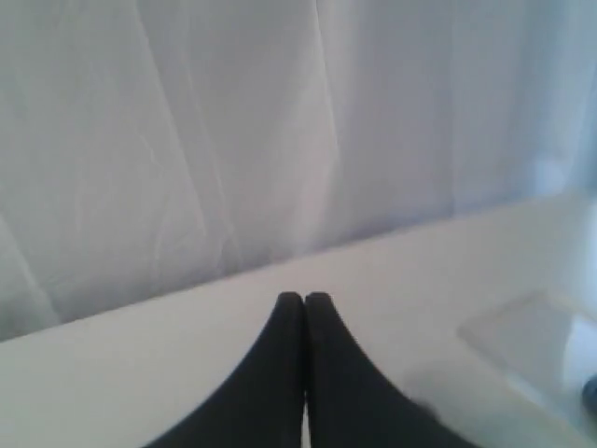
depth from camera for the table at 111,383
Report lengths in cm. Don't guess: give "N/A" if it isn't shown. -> Around 61.9 centimetres.
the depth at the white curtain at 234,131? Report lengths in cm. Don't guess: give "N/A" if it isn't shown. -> The depth is 68.8 centimetres.
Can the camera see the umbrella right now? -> no
